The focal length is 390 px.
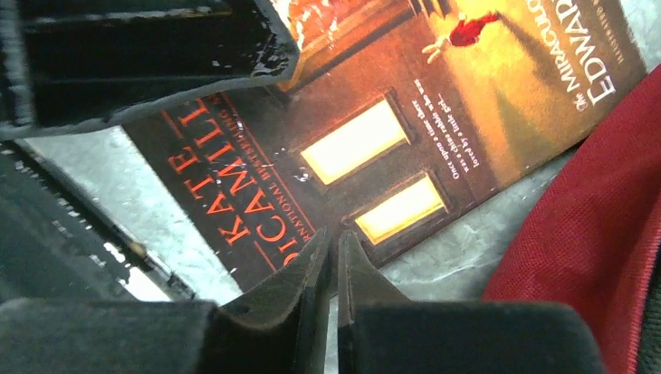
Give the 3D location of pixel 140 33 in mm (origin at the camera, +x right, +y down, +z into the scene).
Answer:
(-45, -37, 96)

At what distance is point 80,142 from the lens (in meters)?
0.180

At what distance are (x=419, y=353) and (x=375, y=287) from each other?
2.33 inches

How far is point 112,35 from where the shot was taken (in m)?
0.093

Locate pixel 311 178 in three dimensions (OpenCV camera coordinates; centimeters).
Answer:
(-0.7, -0.3, 16.3)

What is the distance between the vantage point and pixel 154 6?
3.70 inches

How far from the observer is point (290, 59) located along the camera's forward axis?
0.129m

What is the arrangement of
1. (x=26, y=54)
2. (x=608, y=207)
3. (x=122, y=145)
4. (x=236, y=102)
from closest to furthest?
(x=26, y=54) → (x=608, y=207) → (x=236, y=102) → (x=122, y=145)

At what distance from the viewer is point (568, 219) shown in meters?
0.134

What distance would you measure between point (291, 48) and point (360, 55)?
0.040m

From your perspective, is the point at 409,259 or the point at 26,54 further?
the point at 409,259

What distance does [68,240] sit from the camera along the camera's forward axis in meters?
0.182

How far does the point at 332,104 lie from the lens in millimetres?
159

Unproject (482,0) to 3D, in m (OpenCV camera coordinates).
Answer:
(0.061, -0.075, 0.155)

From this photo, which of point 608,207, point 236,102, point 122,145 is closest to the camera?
point 608,207

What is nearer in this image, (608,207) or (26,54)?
(26,54)

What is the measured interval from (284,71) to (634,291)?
11.7 cm

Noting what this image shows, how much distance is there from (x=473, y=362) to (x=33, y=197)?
0.209 meters

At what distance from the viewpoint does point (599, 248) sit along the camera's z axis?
12.2 cm

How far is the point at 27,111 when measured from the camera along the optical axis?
0.083 metres

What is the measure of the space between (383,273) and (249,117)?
0.304 ft

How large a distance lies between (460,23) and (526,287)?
10.6cm

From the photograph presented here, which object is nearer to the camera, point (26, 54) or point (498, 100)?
point (26, 54)
